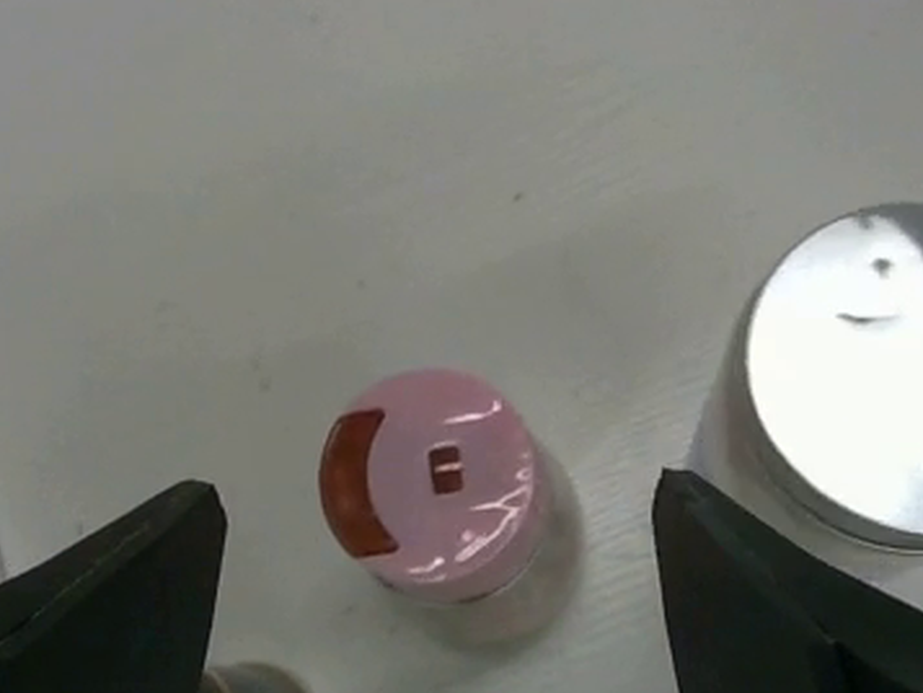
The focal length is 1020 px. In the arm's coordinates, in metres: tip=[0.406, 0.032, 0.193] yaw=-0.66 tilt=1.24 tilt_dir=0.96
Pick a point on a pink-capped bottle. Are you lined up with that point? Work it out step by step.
Pink-capped bottle: pixel (445, 495)
Spot straight below the gripper: (493, 571)
Gap right in the picture ≈ -0.009 m
Gap up in the picture ≈ 0.015 m
Picture right, in the arm's axes = (cos(yaw), sin(yaw)) = (cos(-0.66), sin(-0.66)) = (0.790, -0.613)
Picture up, in the arm's axes = (-sin(yaw), cos(yaw)) = (0.613, 0.790)
Move = gap right × picture right + gap up × picture up = -0.009 × (0.790, -0.613) + 0.015 × (0.613, 0.790) = (0.002, 0.017) m
Target = tip + move = (0.406, 0.032) + (0.002, 0.017) = (0.408, 0.049) m
Distance to move = √(0.002² + 0.017²) = 0.017 m
Lined up (within 0.02 m)? 0.017 < 0.02, so yes
